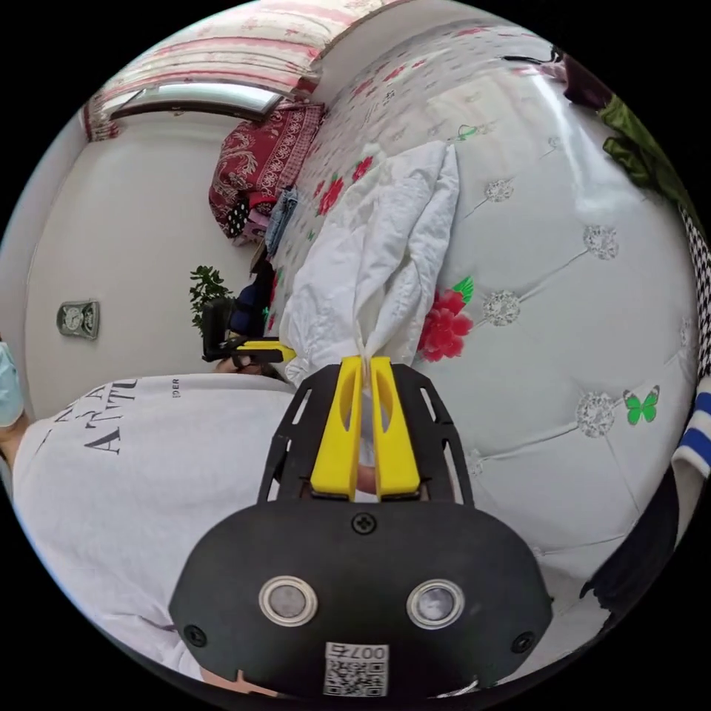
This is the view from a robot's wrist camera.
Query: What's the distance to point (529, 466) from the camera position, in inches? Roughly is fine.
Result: 6 in
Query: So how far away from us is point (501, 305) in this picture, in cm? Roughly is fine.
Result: 18 cm
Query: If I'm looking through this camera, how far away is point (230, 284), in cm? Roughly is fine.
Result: 171 cm
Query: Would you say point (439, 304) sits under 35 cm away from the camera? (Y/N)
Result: Y
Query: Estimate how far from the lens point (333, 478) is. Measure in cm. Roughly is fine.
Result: 6 cm
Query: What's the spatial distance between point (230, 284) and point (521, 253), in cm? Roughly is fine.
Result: 217 cm
